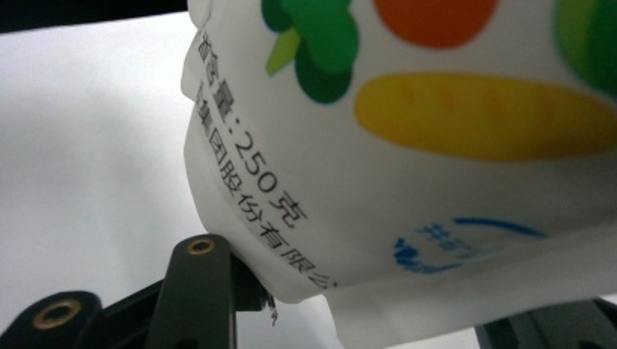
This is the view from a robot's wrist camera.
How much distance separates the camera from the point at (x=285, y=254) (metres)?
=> 0.070 metres
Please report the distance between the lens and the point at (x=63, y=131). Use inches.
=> 7.6 inches
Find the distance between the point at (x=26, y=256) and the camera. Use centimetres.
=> 13.8 centimetres
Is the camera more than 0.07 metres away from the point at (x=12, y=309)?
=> Yes
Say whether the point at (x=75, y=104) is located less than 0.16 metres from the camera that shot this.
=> No
